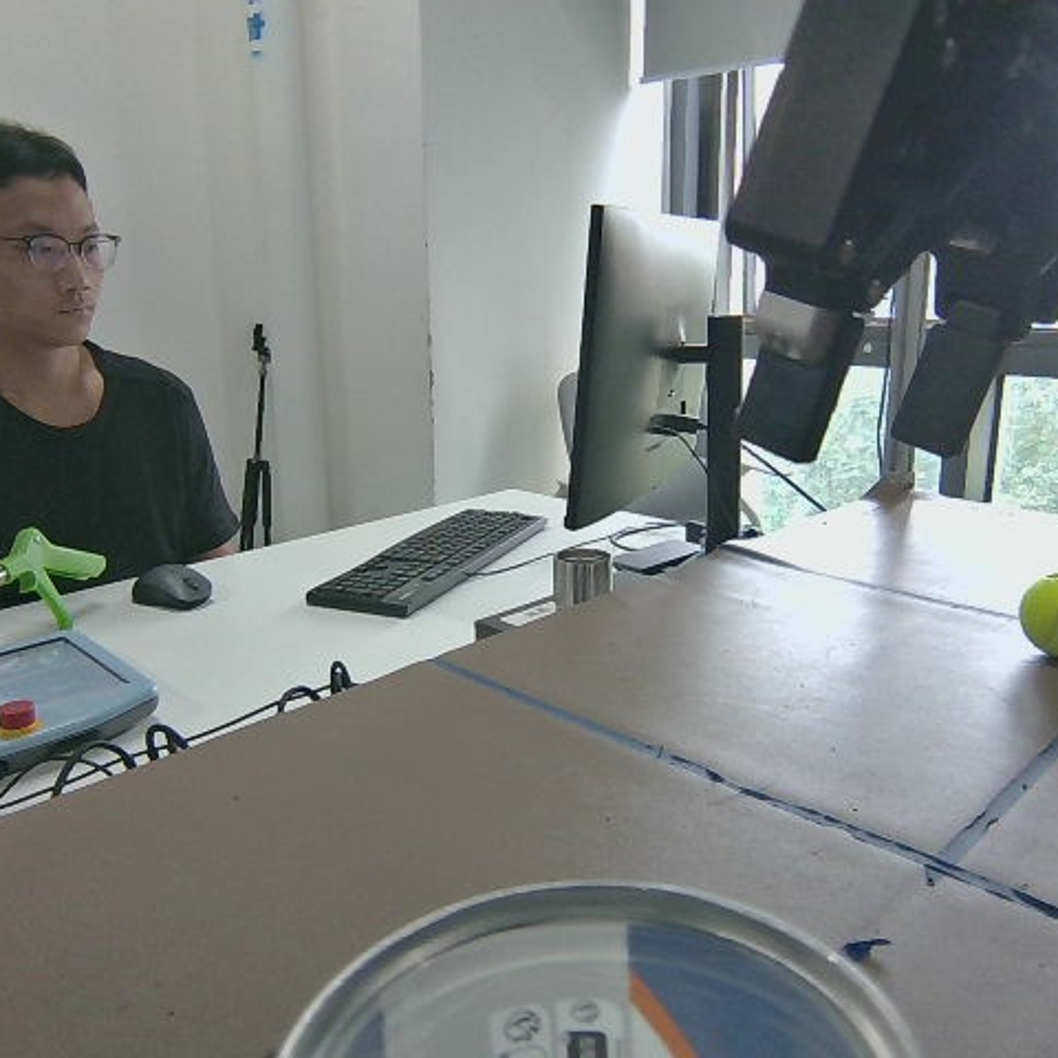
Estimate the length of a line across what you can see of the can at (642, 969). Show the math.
True size ≈ 22.7 cm
Edges: (342, 969), (860, 969)
Apparent size = 860 - 342 = 518 px
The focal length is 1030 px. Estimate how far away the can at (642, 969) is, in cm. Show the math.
Distance from the camera = focal length · true size / apparent size = 1030 · 22.7 / 518 = 45.1 cm
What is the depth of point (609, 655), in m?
0.807
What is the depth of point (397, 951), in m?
0.465
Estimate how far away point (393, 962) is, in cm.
45.9
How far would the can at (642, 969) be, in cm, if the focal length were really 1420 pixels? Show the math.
Distance from the camera = focal length · true size / apparent size = 1420 · 22.7 / 518 = 62.2 cm
